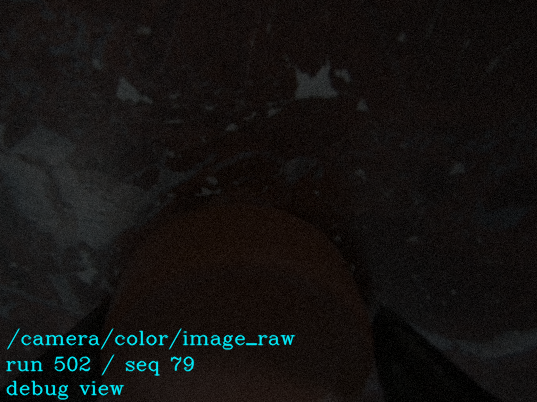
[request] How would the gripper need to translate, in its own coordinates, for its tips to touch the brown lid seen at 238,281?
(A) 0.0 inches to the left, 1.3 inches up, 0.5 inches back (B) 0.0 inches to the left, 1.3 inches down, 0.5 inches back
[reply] A
